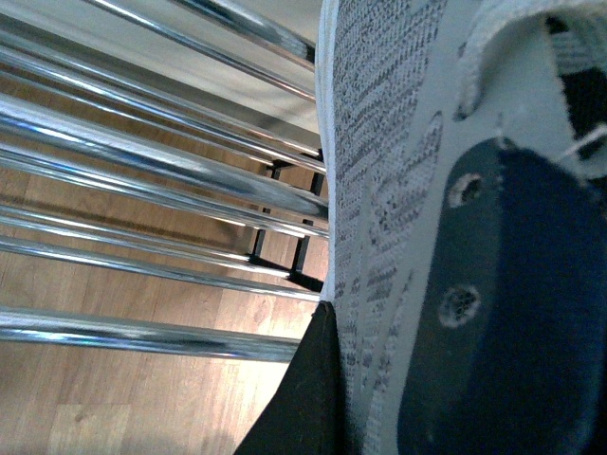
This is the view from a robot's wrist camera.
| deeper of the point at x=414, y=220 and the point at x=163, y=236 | The point at x=163, y=236 |
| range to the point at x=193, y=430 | 611 mm |
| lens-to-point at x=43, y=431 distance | 518 mm |
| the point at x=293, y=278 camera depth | 479 mm |
